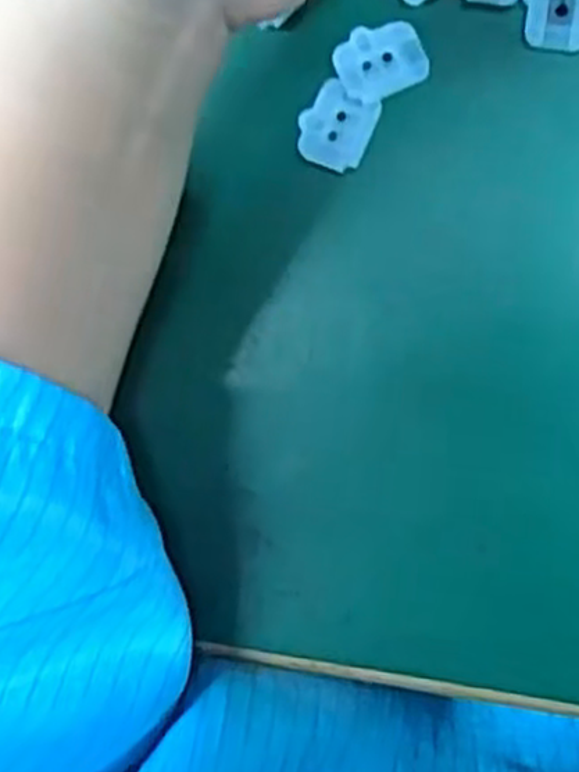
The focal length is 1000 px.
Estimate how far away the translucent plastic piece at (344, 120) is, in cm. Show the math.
Edge pixels: (340, 81), (305, 160)
Physical size: about 2.2 cm
Size in pixels = sqrt((340 - 305)^2 + (160 - 81)^2) = 86 px
Distance = focal length * physical size / size in pixels = 1000 * 2.2 / 86 = 25.6 cm
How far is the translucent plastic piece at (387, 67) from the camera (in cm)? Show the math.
Edge pixels: (336, 76), (419, 38)
Physical size: about 2.3 cm
Size in pixels = sqrt((419 - 336)^2 + (76 - 38)^2) = 91 px
Distance = focal length * physical size / size in pixels = 1000 * 2.3 / 91 = 25.3 cm
